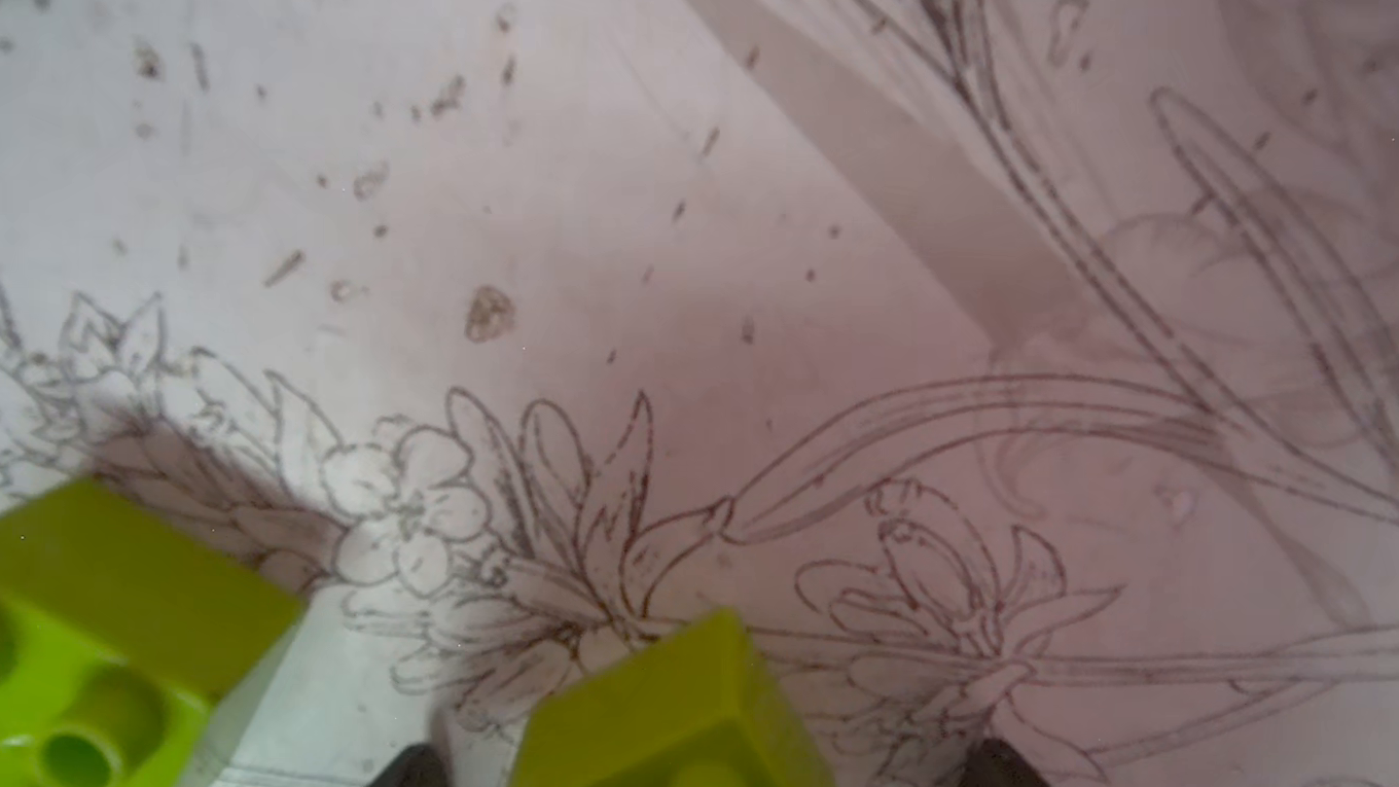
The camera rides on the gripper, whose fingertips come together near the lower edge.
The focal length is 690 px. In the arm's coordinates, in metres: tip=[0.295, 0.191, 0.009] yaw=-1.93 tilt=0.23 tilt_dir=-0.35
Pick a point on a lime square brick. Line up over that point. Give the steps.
Lime square brick: at (72, 667)
Spot straight below the gripper: (707, 786)
Gap right in the picture ≈ -0.065 m
Gap up in the picture ≈ 0.028 m
Picture right, in the arm's axes = (cos(yaw), sin(yaw)) = (cos(-1.93), sin(-1.93)) = (-0.352, -0.936)
Picture up, in the arm's axes = (-sin(yaw), cos(yaw)) = (0.936, -0.352)
Move = gap right · picture right + gap up · picture up = -0.065 · (-0.352, -0.936) + 0.028 · (0.936, -0.352) = (0.049, 0.051) m
Goal = tip + move = (0.295, 0.191) + (0.049, 0.051) = (0.344, 0.242) m
Distance to move = √(0.049² + 0.051²) = 0.071 m
Lined up before moving (within 0.02 m)? 0.071 ≥ 0.02, so no
